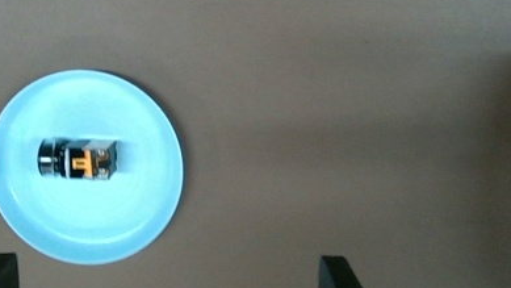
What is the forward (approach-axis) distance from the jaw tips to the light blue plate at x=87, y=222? Looks like 0.323 m.
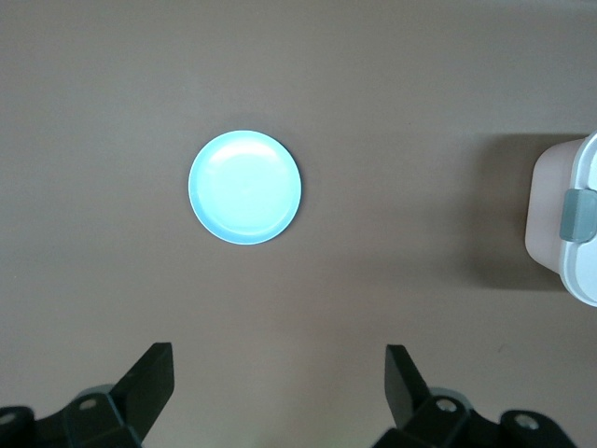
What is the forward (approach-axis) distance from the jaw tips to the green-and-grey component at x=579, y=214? Looks like 0.275 m.
